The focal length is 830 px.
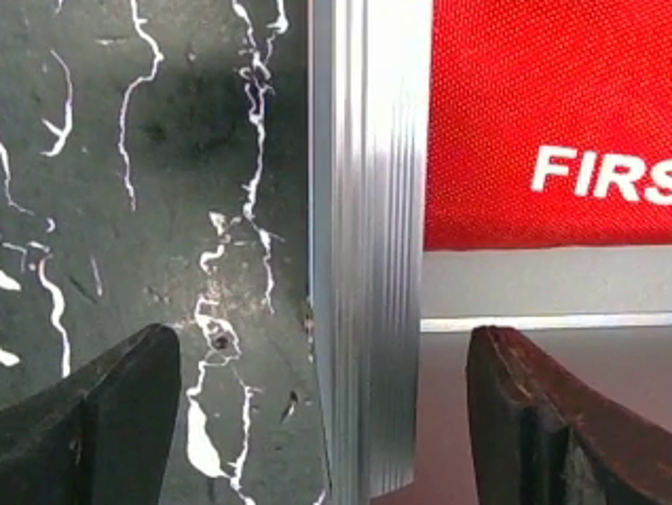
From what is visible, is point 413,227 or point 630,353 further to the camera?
point 630,353

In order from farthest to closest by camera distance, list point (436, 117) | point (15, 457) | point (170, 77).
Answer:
1. point (170, 77)
2. point (436, 117)
3. point (15, 457)

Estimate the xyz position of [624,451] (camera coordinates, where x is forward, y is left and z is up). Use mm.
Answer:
(86, -30, -21)

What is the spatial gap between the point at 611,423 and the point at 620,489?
24mm

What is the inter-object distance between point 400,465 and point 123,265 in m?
0.13

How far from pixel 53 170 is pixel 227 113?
4.9cm

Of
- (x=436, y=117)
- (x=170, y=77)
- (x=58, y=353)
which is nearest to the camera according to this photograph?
(x=436, y=117)

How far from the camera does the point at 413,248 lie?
0.12m

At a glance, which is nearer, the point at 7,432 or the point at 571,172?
the point at 7,432

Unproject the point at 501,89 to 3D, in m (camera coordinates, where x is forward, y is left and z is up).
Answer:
(0.191, -0.038, 0.038)

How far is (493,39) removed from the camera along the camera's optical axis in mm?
185

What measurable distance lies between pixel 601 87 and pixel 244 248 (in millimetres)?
105

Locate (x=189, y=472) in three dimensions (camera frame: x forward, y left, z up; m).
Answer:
(0.258, 0.045, -0.068)

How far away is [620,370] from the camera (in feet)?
0.74

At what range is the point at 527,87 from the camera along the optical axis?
19.1 cm

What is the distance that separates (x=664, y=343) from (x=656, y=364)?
0.050 feet

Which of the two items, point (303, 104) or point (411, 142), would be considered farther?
point (303, 104)

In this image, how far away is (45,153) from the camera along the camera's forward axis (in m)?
0.22

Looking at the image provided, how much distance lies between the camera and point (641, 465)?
0.267 feet

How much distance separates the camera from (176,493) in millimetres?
260

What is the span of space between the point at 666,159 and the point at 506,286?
0.07 meters

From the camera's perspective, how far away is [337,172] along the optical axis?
114 millimetres

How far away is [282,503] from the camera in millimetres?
264
